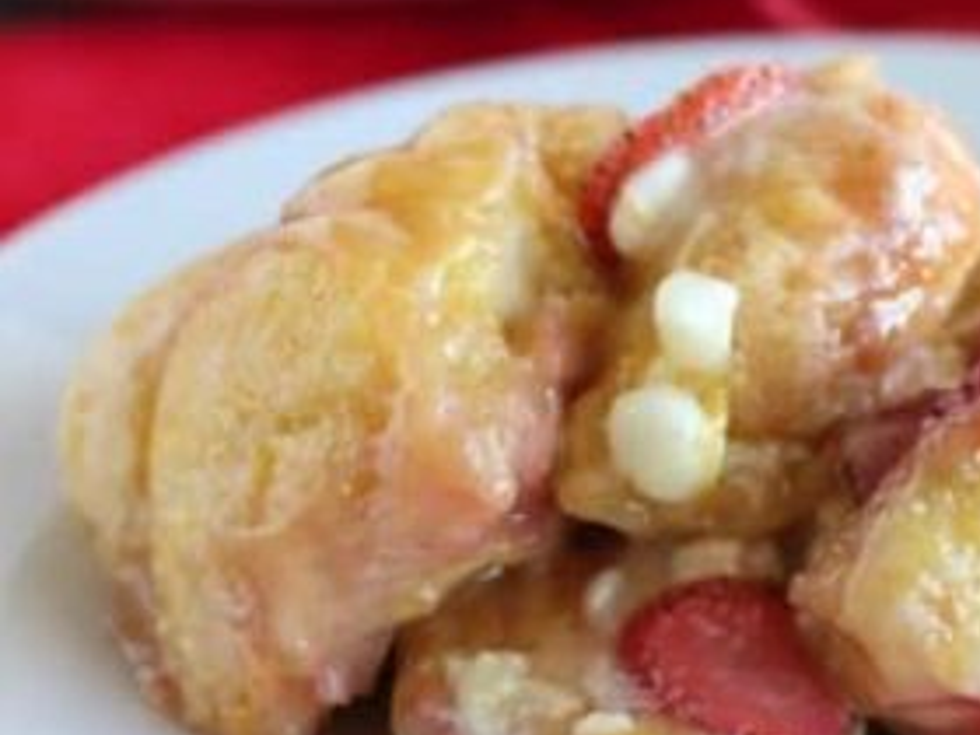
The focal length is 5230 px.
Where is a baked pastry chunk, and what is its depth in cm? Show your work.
Position in the image: (337, 418)
Opposite edges: (148, 691), (568, 117)
Apparent span = sqrt((568 - 148)^2 + (691 - 117)^2) = 711 px
True span ≈ 6.7 cm
Depth = focal length * true span / apparent span = 5230 * 6.7 / 711 = 49.3 cm
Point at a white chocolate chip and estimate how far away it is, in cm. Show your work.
Position in the image: (666, 442)
Opposite edges: (621, 397), (708, 488)
Apparent span = sqrt((708 - 621)^2 + (488 - 397)^2) = 126 px
True span ≈ 1.2 cm
Depth = focal length * true span / apparent span = 5230 * 1.2 / 126 = 49.8 cm
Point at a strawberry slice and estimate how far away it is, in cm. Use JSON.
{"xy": [736, 670], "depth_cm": 49.0}
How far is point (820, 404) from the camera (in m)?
0.501
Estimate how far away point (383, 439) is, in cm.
48.8
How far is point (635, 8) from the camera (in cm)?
71.9
